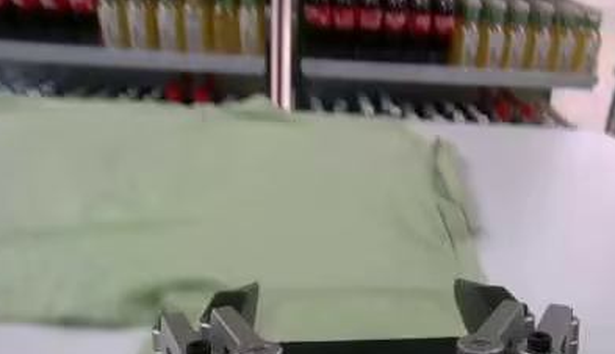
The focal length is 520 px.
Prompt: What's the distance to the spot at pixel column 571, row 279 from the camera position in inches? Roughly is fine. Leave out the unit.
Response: 16

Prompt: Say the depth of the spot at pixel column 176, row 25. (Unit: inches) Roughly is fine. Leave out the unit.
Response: 45

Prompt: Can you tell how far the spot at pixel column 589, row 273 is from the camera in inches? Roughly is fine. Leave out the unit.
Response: 16

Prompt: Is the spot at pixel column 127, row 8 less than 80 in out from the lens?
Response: Yes

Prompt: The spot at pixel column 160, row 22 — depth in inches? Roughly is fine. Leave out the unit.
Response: 45

